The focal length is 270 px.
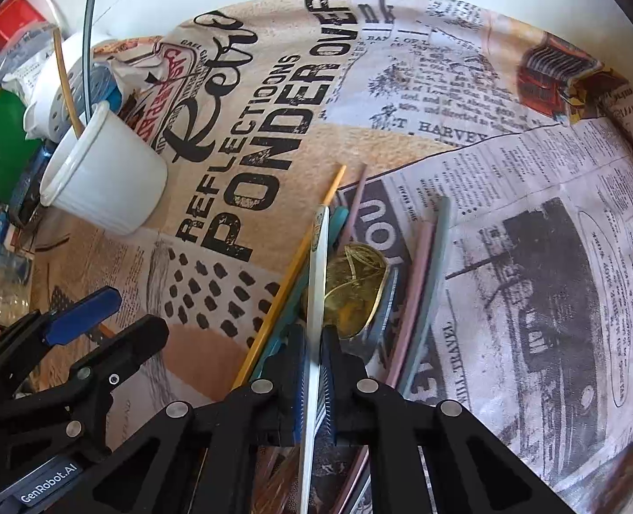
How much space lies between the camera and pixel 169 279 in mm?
167

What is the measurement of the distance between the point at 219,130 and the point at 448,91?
0.615ft

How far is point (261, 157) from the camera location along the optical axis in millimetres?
178

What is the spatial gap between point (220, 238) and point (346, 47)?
0.705 ft

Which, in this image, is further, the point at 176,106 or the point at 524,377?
the point at 176,106

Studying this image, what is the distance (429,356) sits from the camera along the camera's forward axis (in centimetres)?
11.4

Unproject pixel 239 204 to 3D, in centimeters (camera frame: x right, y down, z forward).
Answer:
(-5.0, -3.4, 16.9)

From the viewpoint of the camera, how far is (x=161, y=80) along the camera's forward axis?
295mm

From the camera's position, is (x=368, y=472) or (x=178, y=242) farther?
(x=178, y=242)

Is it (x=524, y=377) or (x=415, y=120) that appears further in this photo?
(x=415, y=120)

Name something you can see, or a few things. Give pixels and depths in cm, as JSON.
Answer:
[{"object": "newspaper-print cloth", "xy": [513, 250], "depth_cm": 11.6}, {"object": "gold spoon", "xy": [356, 284], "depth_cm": 12.0}]

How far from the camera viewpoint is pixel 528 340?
0.330 feet

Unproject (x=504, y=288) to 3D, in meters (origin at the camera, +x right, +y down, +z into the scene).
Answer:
(0.095, 0.015, 0.112)

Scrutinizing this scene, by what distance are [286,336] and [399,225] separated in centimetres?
8.3

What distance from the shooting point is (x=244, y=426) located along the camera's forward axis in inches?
2.31

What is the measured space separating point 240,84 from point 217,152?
0.304ft

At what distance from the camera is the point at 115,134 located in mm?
138

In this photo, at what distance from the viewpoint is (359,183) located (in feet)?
0.50
